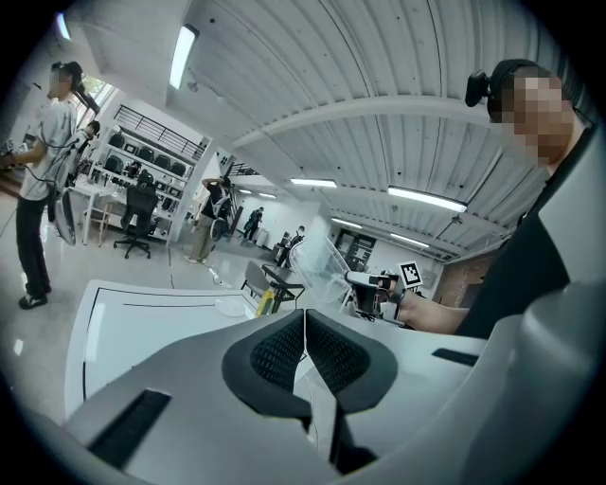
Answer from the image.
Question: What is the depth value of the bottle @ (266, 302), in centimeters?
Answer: 68.3 cm

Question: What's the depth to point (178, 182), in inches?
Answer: 96.4 in

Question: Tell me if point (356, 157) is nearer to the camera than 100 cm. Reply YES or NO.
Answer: NO

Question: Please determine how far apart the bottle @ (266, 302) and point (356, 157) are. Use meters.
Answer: 2.804 m

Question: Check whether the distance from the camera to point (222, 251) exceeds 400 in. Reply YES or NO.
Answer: NO

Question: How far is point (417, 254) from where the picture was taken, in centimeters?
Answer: 466.9 cm

